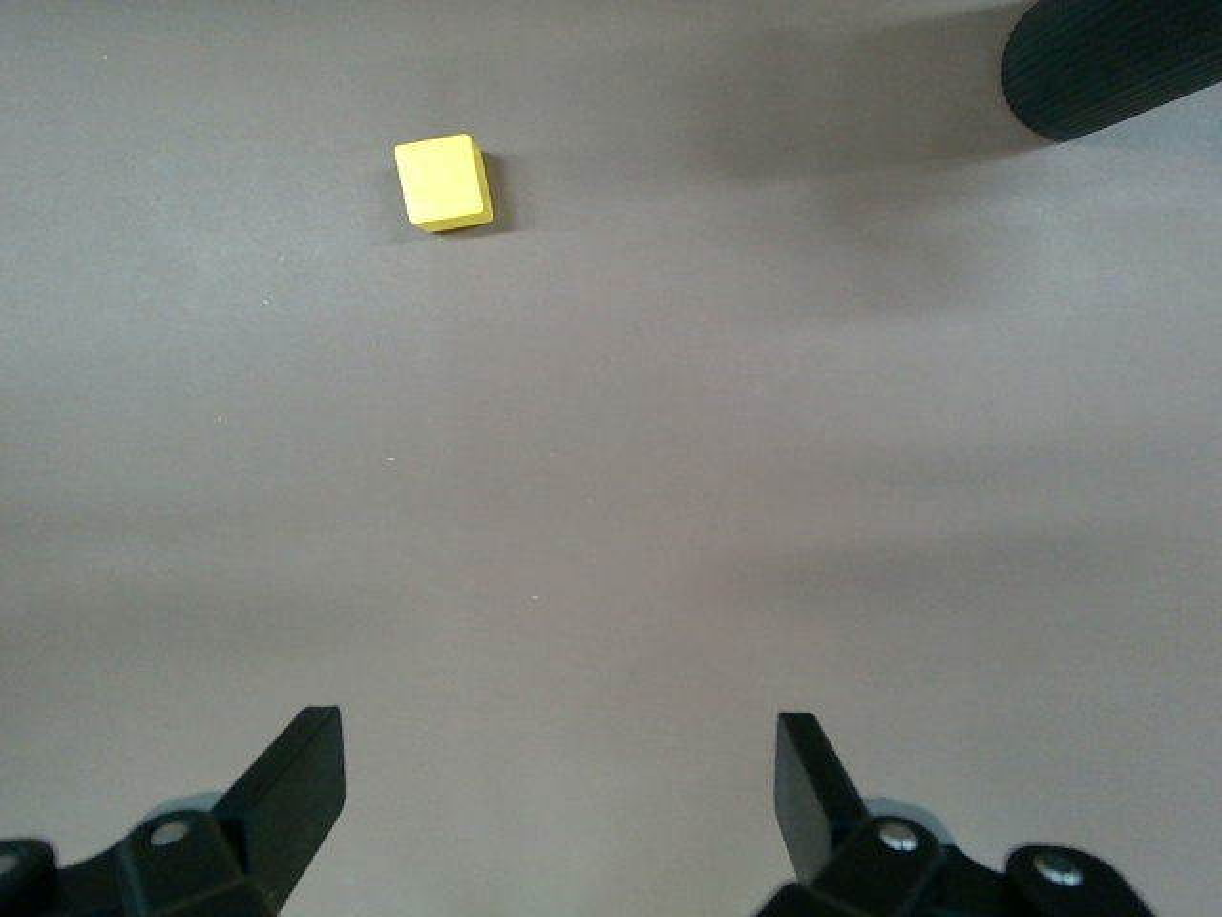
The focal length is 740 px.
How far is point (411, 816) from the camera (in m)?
0.620
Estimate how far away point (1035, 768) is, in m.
0.605
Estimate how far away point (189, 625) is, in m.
0.587
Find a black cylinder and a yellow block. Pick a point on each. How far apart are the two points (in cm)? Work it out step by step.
Black cylinder: pixel (1089, 65), depth ~ 41.3 cm
Yellow block: pixel (443, 176), depth ~ 47.0 cm
Gap in the image plane ~ 37.9 cm
Depth gap = 47.0 - 41.3 = 5.7 cm
Distance = sqrt(gap in the image plane**2 + depth gap**2) = sqrt(37.9**2 + 5.7**2) = 38.3 cm
